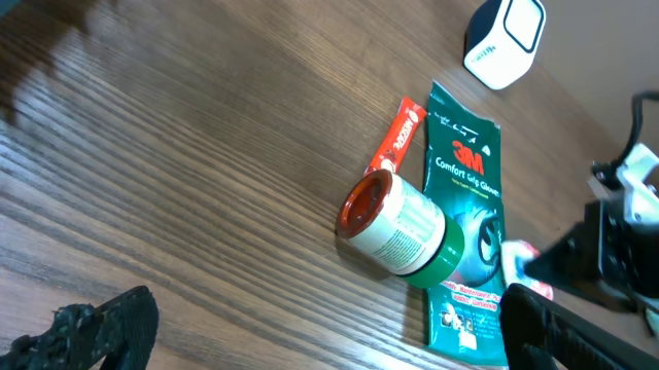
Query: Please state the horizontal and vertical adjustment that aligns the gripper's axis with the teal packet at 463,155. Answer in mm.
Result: Move 155 mm right and 68 mm down.
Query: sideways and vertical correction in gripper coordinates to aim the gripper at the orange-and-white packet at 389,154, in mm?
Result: Shift 58 mm right and 45 mm down.
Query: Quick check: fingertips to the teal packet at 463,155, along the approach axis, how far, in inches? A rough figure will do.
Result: Around 12 in to go.
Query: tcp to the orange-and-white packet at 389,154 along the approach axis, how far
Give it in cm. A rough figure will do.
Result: 24 cm more.
